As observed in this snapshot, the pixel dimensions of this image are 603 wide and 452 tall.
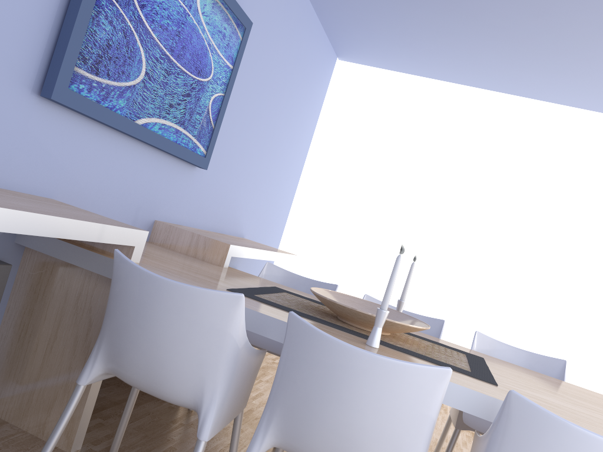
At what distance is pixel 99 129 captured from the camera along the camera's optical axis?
2.21 meters

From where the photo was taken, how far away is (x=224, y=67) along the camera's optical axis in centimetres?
289

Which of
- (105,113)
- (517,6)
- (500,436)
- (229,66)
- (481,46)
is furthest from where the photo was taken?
(481,46)

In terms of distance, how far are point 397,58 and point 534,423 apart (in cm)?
383

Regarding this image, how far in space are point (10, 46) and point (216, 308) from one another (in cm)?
113

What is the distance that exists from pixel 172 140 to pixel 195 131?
0.21 m

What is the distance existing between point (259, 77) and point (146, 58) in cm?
133

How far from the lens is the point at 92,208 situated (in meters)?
2.31

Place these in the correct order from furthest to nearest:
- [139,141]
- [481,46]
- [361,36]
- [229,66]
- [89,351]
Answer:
[361,36], [481,46], [229,66], [139,141], [89,351]

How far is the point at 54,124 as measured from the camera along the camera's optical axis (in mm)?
1977

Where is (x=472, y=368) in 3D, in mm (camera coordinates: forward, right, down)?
(1847, 605, 505)

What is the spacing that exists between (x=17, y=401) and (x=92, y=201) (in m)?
0.85

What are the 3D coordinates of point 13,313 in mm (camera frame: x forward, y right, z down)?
(1998, -1100, 335)

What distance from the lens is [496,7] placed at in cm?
323

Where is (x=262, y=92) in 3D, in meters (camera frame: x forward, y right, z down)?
(3.60, -0.27, -0.92)

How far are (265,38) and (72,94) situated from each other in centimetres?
178

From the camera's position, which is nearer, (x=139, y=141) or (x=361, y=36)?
(x=139, y=141)

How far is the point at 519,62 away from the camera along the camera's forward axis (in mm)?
3870

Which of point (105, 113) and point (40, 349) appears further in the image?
point (105, 113)

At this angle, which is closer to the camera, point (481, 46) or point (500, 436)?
point (500, 436)

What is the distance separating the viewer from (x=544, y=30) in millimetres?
3328

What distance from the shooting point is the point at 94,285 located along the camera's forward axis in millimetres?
1915

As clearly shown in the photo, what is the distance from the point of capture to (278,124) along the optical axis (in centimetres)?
405
